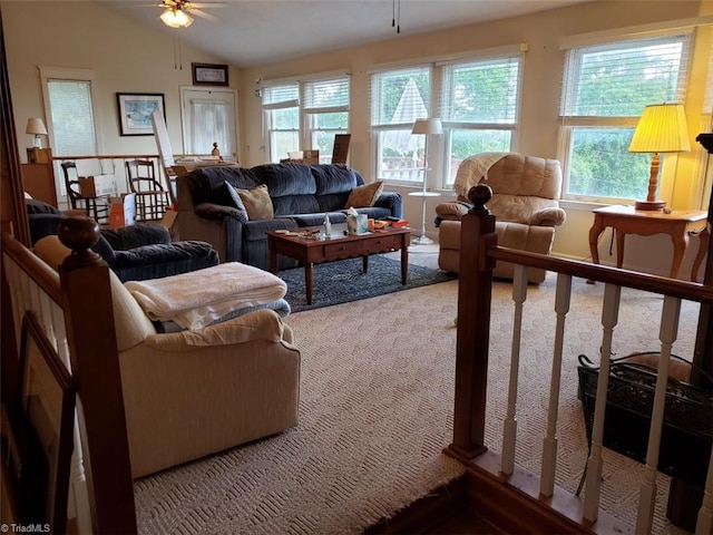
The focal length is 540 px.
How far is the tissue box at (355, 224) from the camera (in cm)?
424.6
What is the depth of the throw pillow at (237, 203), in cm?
475.0
